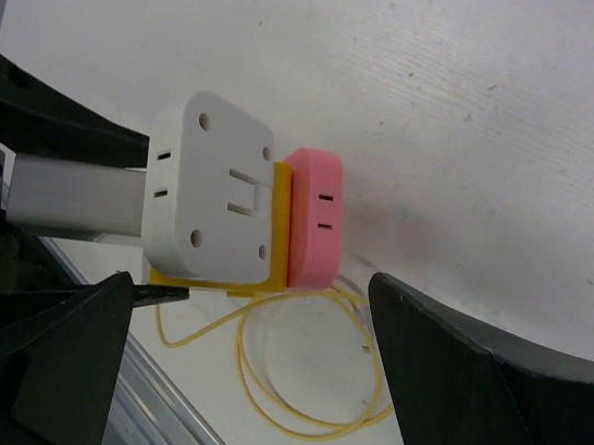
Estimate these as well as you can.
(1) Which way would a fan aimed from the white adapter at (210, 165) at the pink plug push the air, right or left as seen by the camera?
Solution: right
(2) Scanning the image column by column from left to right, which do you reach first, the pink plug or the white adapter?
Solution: the white adapter
